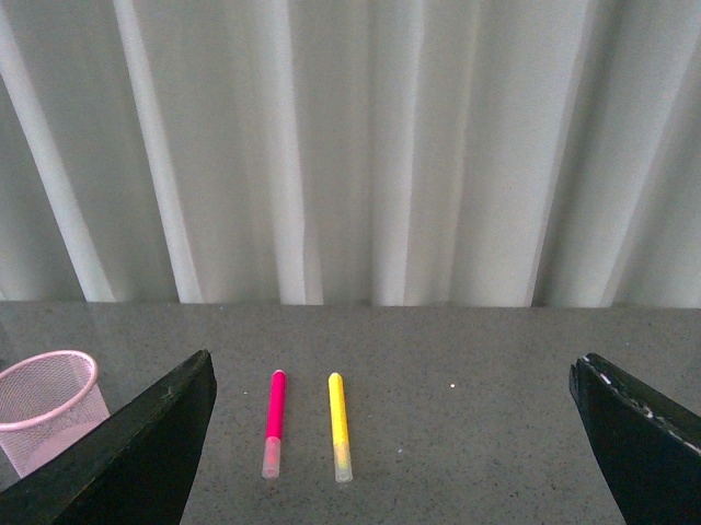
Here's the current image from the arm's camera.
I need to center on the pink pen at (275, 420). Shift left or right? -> Left
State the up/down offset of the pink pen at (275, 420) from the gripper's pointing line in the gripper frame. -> 0.292 metres down
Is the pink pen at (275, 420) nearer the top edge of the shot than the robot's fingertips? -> No
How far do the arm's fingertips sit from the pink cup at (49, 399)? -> Approx. 0.407 metres
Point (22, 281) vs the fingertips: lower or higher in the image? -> Higher
